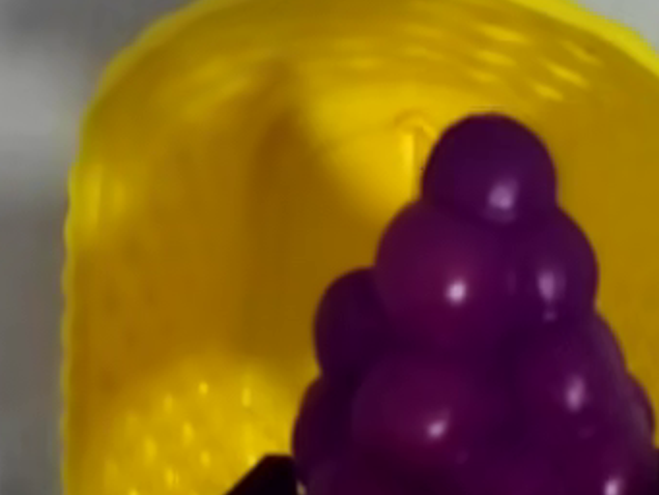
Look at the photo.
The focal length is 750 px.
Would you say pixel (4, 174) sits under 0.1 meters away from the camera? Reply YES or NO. NO
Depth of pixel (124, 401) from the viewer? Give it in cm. roughly 24 centimeters
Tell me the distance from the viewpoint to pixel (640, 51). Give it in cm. roughly 19 centimeters
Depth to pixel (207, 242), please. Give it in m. roughly 0.29 meters
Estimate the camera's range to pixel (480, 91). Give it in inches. roughly 11 inches
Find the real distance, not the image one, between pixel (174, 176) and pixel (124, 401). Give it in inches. roughly 3 inches
